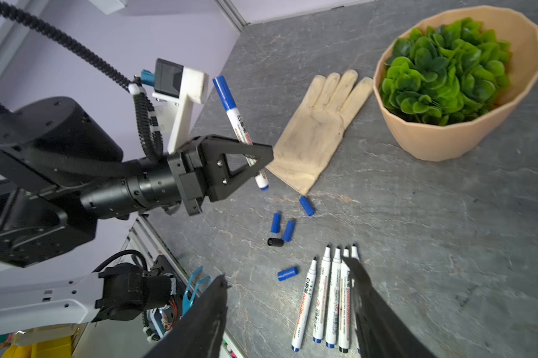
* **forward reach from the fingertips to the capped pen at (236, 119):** 17 cm.
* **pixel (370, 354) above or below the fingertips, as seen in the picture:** Below.
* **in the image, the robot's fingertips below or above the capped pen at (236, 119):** Below.
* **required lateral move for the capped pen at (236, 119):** Left.
